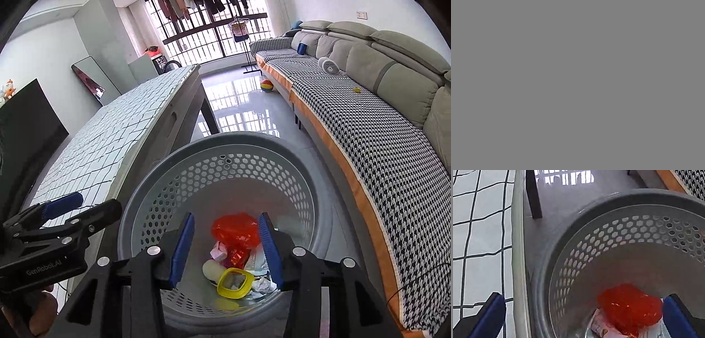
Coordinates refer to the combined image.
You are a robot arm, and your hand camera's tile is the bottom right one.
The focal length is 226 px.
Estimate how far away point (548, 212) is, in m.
1.258
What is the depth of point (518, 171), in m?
0.261
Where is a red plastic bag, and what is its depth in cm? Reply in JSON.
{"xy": [629, 307], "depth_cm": 34.8}
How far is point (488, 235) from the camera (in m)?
0.194
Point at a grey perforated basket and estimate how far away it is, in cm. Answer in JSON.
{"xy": [658, 206], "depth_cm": 28.0}
